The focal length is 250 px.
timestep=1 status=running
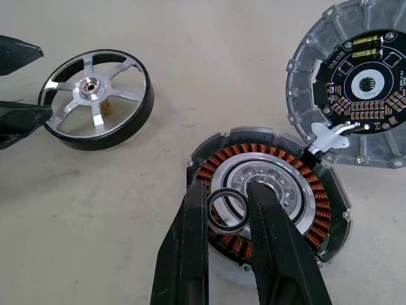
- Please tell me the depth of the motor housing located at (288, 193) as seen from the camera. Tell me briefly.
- Looks like 138mm.
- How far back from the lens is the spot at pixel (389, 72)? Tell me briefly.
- 126mm or so.
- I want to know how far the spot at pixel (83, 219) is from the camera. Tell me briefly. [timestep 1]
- Its depth is about 144mm.
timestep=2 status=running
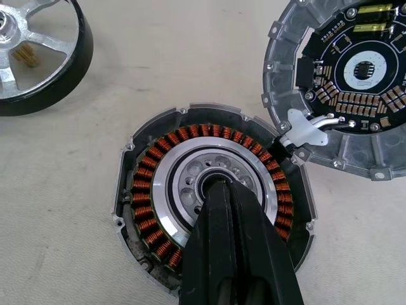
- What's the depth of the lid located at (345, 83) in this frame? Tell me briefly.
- Roughly 110mm.
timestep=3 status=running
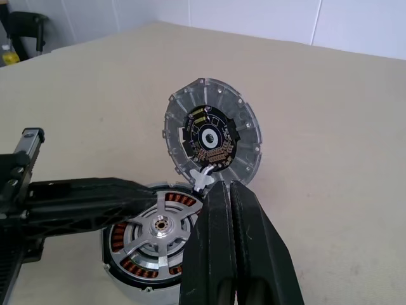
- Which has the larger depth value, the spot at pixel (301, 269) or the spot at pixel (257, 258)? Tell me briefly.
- Probably the spot at pixel (301, 269).
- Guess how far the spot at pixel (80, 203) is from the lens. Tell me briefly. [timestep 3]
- That's 153mm.
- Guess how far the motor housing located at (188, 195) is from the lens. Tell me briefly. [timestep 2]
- About 110mm from the camera.
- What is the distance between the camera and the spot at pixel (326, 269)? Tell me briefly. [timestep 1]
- 136mm.
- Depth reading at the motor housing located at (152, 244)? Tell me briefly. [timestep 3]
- Depth: 180mm.
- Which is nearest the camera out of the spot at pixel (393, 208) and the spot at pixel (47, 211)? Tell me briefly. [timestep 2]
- The spot at pixel (47, 211), it seems.
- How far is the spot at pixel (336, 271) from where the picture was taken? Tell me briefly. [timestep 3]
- 181mm from the camera.
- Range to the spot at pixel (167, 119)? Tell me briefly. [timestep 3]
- It's 219mm away.
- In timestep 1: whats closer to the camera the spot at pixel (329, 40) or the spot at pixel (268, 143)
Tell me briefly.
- Pretty sure it's the spot at pixel (329, 40).
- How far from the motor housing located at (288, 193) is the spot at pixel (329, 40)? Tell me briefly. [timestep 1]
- Somewhere around 91mm.
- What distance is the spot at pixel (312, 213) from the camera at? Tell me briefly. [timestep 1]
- Approximately 131mm.
